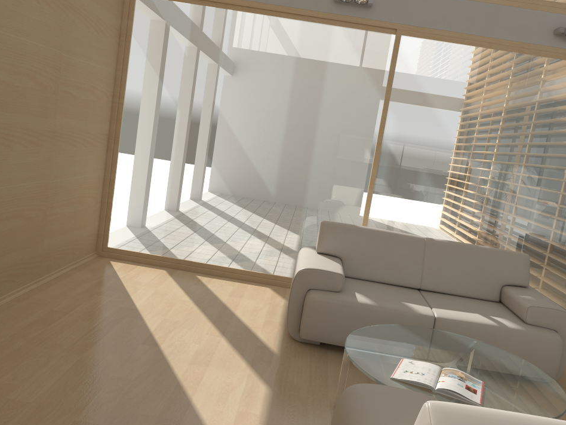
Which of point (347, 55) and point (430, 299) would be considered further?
point (347, 55)

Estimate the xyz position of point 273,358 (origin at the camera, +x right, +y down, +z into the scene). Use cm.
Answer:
(-6, 99, 359)

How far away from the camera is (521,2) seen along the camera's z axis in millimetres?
4885

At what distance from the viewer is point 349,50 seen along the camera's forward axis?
506 cm

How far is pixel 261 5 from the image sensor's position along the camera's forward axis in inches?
198

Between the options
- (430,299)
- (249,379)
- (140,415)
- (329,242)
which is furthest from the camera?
(329,242)

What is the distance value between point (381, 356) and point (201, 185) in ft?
9.70

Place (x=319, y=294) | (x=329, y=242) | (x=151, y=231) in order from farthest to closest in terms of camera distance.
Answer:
(x=151, y=231)
(x=329, y=242)
(x=319, y=294)

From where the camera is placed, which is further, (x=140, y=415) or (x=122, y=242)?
(x=122, y=242)

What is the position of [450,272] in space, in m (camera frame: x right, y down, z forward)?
(1.37, 0.49, 4.33)

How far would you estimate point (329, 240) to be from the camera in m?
4.40

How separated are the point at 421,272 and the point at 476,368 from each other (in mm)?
1425

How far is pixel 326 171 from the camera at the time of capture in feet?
17.1

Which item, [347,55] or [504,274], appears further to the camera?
[347,55]

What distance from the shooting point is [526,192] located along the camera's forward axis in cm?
510

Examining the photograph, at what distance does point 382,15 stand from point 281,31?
96 centimetres

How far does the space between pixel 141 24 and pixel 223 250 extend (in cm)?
235

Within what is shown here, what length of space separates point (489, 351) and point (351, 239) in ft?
4.83

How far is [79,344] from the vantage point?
11.0 feet

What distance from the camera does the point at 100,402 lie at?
2712 millimetres

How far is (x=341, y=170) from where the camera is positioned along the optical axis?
5.21 m

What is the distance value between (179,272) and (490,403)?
11.4 ft

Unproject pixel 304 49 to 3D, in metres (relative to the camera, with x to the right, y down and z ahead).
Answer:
(0.20, -1.57, 5.09)
